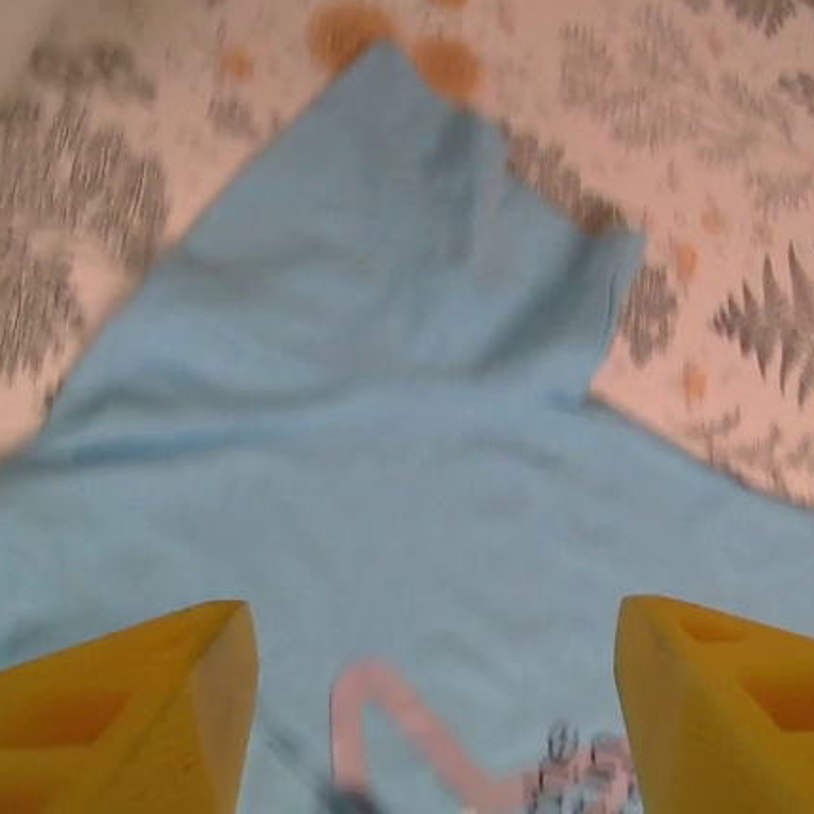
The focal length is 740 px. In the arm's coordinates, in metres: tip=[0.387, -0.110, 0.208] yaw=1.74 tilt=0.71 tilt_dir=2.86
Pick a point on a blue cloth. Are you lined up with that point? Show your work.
Blue cloth: at (330, 424)
Going straight down, the gripper lands at: (252, 541)
Offset right in the image ≈ 0.029 m
Offset up in the image ≈ 0.043 m
Image right, in the arm's axes = (cos(yaw), sin(yaw)) = (cos(1.74), sin(1.74)) = (-0.168, 0.986)
Image up, in the arm's axes = (-sin(yaw), cos(yaw)) = (-0.986, -0.168)
Move = offset right * image right + offset up * image up = 0.029 * (-0.168, 0.986) + 0.043 * (-0.986, -0.168) = (-0.047, 0.021) m
New position = tip + move = (0.387, -0.110) + (-0.047, 0.021) = (0.340, -0.089) m
Length of the move = sqrt((-0.047)^2 + 0.021^2) = 0.051 m
Lined up (within 0.02 m)? 0.051 >= 0.02, so no
